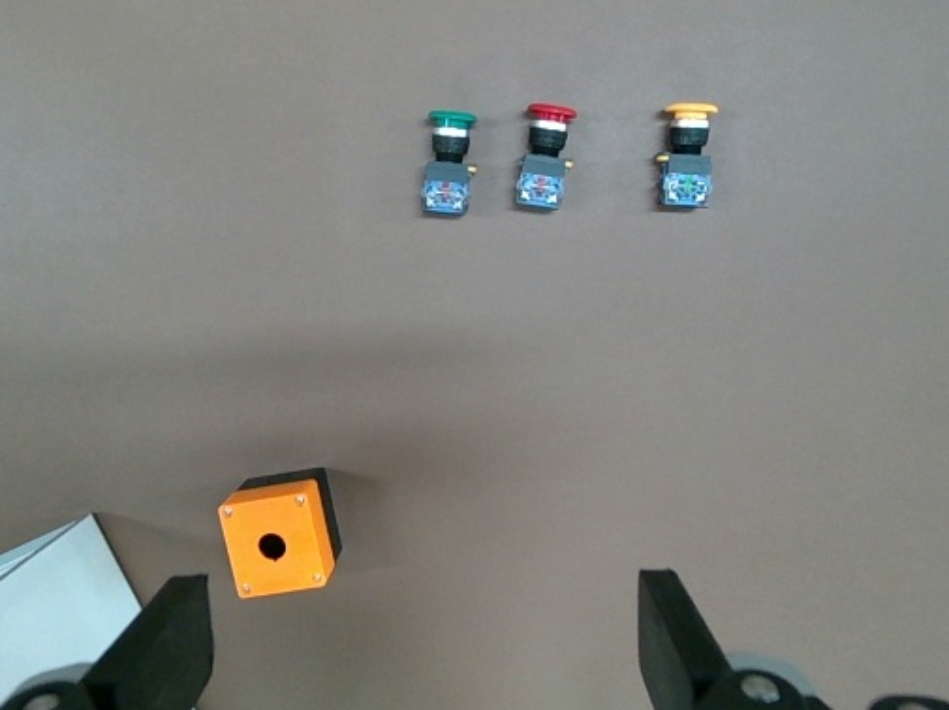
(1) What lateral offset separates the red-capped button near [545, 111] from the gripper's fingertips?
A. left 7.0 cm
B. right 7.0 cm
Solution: B.
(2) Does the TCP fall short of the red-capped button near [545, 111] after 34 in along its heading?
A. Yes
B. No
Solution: B.
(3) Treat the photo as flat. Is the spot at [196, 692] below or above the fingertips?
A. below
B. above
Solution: A.
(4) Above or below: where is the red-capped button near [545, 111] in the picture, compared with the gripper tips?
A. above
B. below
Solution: A.
